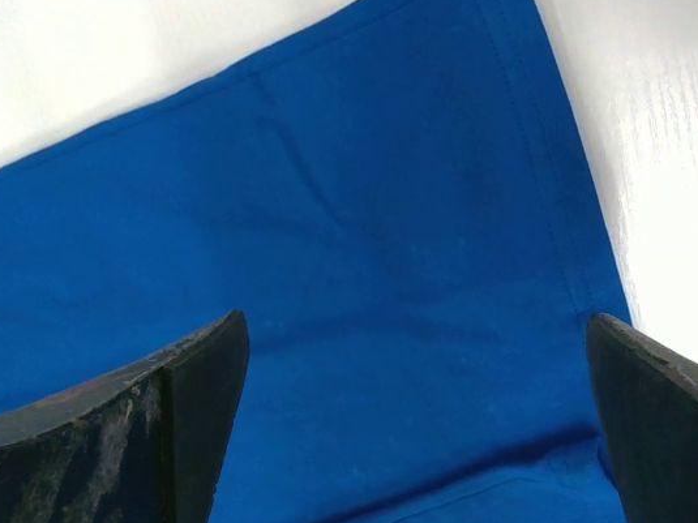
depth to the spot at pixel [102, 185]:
26 centimeters
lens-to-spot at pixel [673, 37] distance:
17 centimeters
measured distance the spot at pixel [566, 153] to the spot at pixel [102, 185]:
19 centimeters
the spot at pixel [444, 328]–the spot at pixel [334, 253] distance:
5 centimeters
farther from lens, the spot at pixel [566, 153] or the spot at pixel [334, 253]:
the spot at pixel [334, 253]
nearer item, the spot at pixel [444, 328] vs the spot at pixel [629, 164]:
the spot at pixel [629, 164]
